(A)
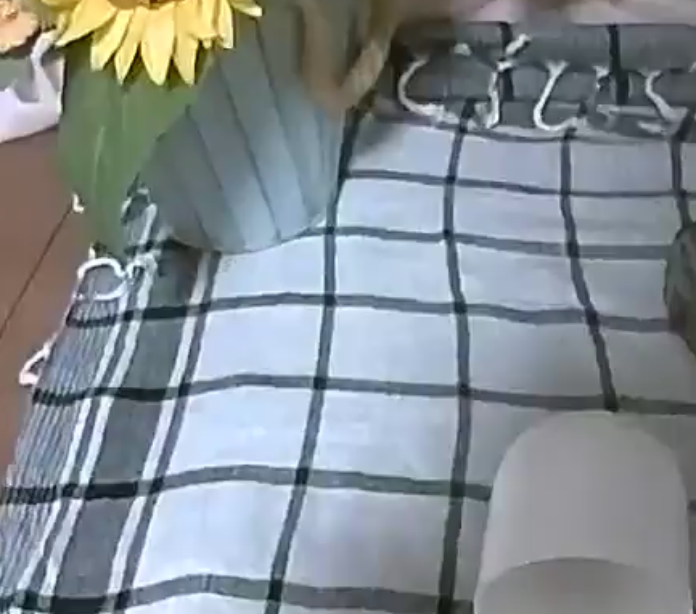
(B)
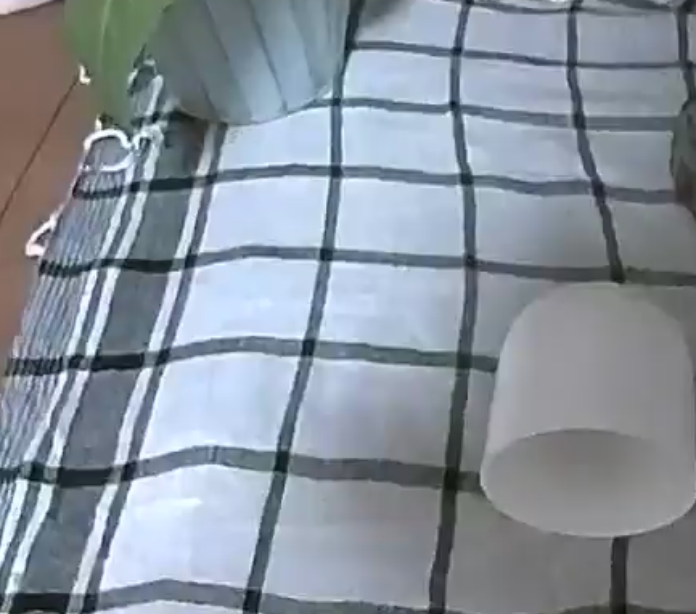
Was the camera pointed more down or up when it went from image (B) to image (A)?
Up
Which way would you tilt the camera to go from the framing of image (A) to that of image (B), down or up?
Down
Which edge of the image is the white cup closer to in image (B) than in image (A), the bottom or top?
Top
